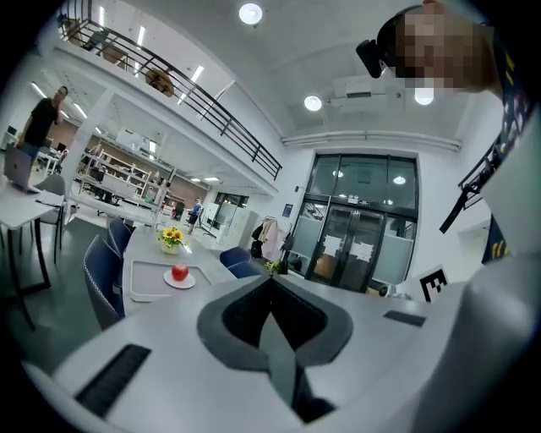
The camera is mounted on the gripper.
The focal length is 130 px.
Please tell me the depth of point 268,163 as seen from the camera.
4.56 m

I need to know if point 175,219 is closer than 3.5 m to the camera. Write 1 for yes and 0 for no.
0

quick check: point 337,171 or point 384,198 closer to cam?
Point 384,198

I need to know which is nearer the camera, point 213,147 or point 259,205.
Point 213,147

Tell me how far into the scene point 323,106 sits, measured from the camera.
3.15 m

